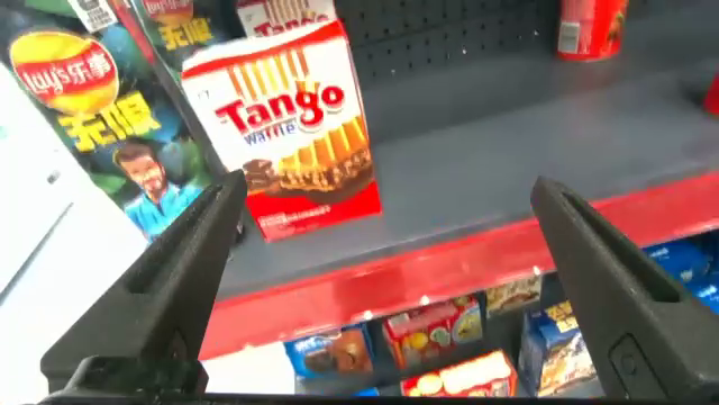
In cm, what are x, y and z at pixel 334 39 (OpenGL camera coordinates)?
(-1.4, 9.6, -21.0)

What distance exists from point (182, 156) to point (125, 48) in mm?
67

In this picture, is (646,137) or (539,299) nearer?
(646,137)

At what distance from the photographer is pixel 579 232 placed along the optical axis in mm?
98

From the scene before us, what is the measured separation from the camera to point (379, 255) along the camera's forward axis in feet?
0.851

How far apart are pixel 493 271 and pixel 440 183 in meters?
0.081

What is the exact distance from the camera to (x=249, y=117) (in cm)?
22.7

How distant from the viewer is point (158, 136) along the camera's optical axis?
224 millimetres

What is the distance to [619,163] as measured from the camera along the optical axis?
0.888ft

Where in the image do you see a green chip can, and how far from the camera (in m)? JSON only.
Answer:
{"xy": [100, 124], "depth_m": 0.213}

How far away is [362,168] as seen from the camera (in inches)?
10.25

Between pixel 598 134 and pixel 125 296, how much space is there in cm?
34.8

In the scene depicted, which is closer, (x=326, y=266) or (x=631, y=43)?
(x=326, y=266)

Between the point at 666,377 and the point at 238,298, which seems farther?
the point at 238,298

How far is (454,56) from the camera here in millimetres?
472

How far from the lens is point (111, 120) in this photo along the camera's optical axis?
8.41 inches

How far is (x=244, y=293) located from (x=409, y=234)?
124mm

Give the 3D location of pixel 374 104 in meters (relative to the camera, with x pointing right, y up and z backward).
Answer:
(0.019, 0.122, -0.432)
